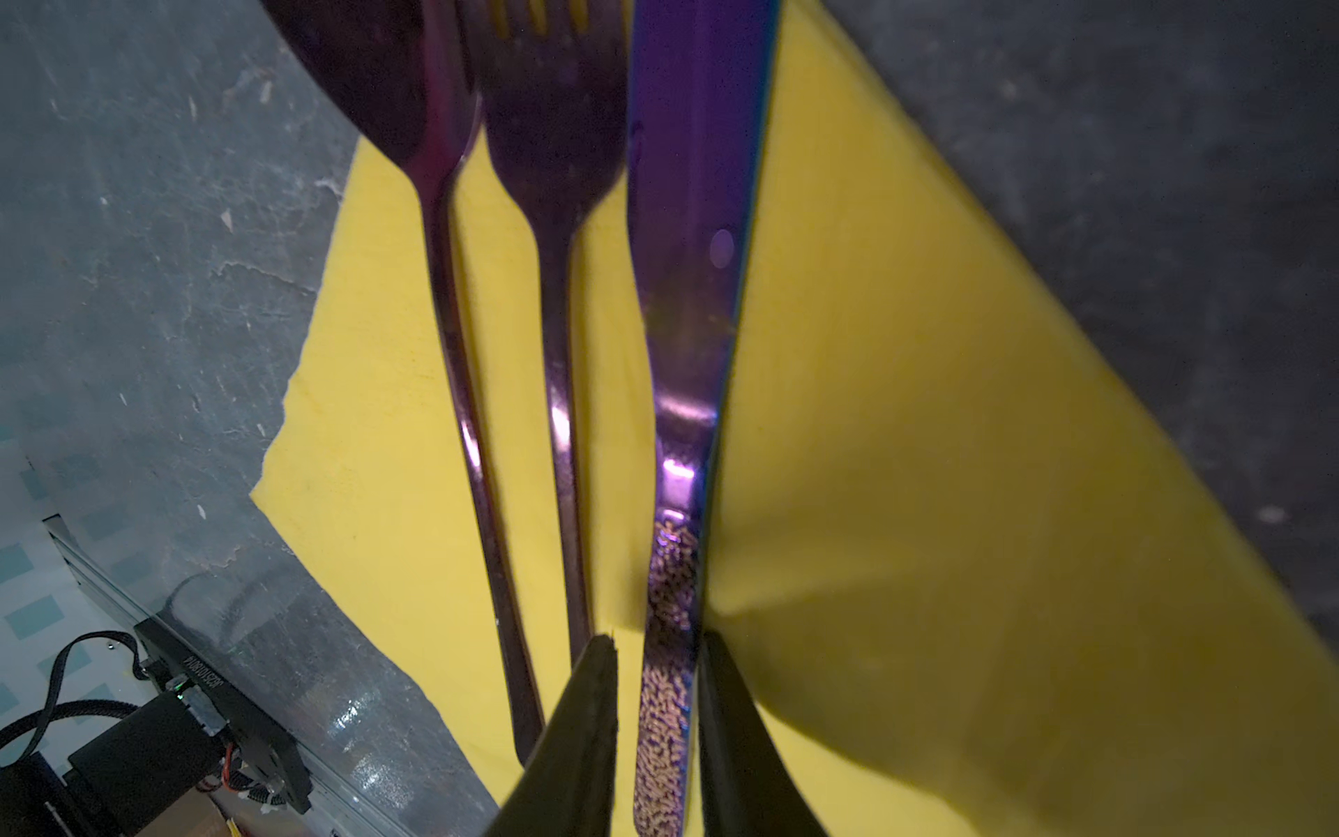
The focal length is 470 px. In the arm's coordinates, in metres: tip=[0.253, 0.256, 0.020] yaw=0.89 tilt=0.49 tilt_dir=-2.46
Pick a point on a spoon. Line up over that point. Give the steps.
Spoon: at (377, 72)
Going straight down, the gripper lands at: (656, 661)
Offset right in the image ≈ -0.044 m
Offset up in the image ≈ 0.099 m
Image right, in the arm's axes = (cos(yaw), sin(yaw)) = (cos(0.89), sin(0.89)) = (0.629, 0.777)
Image up, in the arm's axes = (-sin(yaw), cos(yaw)) = (-0.777, 0.629)
Move = offset right × image right + offset up × image up = -0.044 × (0.629, 0.777) + 0.099 × (-0.777, 0.629) = (-0.105, 0.028) m
New position = tip + move = (0.253, 0.256) + (-0.105, 0.028) = (0.148, 0.284) m
Distance to move = √((-0.105)² + 0.028²) = 0.109 m
Lined up already (within 0.02 m)? 0.109 ≥ 0.02, so no
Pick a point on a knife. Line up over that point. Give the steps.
Knife: at (689, 290)
Going straight down, the gripper lands at: (656, 661)
Offset right in the image ≈ 0.005 m
Offset up in the image ≈ 0.071 m
Image right, in the arm's axes = (cos(yaw), sin(yaw)) = (cos(0.89), sin(0.89)) = (0.629, 0.777)
Image up, in the arm's axes = (-sin(yaw), cos(yaw)) = (-0.777, 0.629)
Move = offset right × image right + offset up × image up = 0.005 × (0.629, 0.777) + 0.071 × (-0.777, 0.629) = (-0.052, 0.049) m
New position = tip + move = (0.253, 0.256) + (-0.052, 0.049) = (0.201, 0.305) m
Distance to move = √((-0.052)² + 0.049²) = 0.071 m
Lined up already (within 0.02 m)? 0.071 ≥ 0.02, so no
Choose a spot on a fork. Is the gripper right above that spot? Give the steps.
Fork: at (558, 145)
Going straight down, the gripper lands at: (656, 661)
Offset right in the image ≈ -0.016 m
Offset up in the image ≈ 0.089 m
Image right, in the arm's axes = (cos(yaw), sin(yaw)) = (cos(0.89), sin(0.89)) = (0.629, 0.777)
Image up, in the arm's axes = (-sin(yaw), cos(yaw)) = (-0.777, 0.629)
Move = offset right × image right + offset up × image up = -0.016 × (0.629, 0.777) + 0.089 × (-0.777, 0.629) = (-0.079, 0.044) m
New position = tip + move = (0.253, 0.256) + (-0.079, 0.044) = (0.174, 0.300) m
Distance to move = √((-0.079)² + 0.044²) = 0.090 m
Lined up (within 0.02 m)? 0.090 ≥ 0.02, so no
